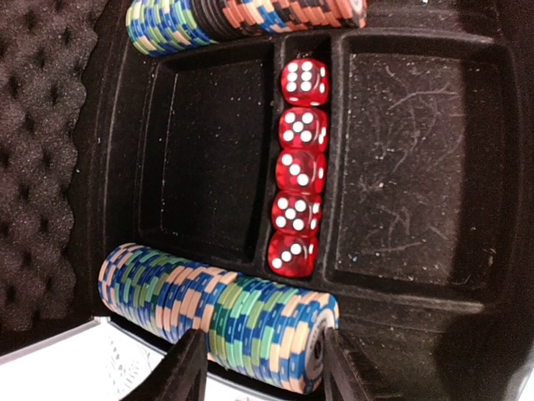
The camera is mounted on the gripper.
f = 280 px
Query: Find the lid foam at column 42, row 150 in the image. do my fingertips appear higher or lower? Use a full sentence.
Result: The fingertips are lower in the image.
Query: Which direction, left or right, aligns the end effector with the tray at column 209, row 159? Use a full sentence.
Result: The lateral correction needed for the tray at column 209, row 159 is to the left.
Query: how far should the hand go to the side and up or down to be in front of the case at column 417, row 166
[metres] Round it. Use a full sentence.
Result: Getting the TCP in line with the case at column 417, row 166 takes 0.06 metres right and 0.06 metres up.
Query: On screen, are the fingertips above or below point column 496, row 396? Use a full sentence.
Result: The fingertips appear above point column 496, row 396 in the 2D image.
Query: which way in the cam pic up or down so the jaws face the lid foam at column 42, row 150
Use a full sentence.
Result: In the camera picture, the jaws need to travel toward the lid foam at column 42, row 150 by going up.
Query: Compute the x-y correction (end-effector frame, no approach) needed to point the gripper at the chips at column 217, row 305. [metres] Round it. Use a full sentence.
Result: Before approaching the chips at column 217, row 305, the arm must first move 0.02 metres left and 0.01 metres up.
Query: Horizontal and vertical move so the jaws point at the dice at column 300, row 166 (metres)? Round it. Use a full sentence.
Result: To aim the arm at the dice at column 300, row 166, jog it 0.01 metres right and 0.05 metres up.
